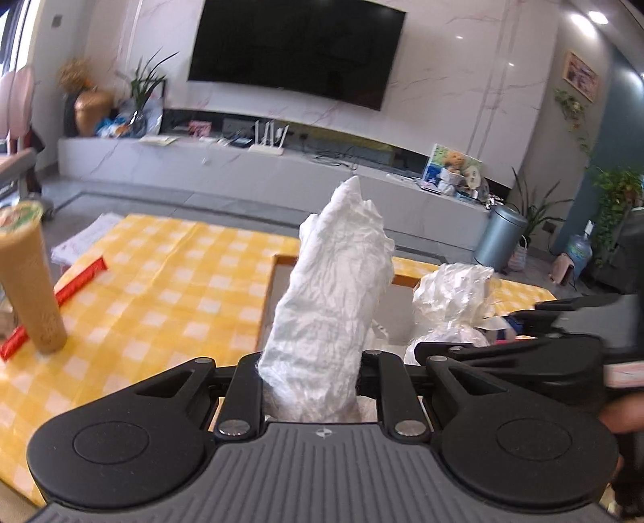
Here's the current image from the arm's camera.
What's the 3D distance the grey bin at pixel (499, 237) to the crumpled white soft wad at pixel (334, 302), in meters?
Approx. 1.849m.
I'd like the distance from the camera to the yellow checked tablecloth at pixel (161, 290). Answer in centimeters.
Approx. 39.1cm.
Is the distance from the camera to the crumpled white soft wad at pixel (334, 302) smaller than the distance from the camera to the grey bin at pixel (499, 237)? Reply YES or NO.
YES.
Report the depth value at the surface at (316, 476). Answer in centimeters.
Approx. 4.9cm.
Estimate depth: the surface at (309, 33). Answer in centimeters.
Approx. 126.3cm.
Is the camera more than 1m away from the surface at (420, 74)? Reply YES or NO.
YES.
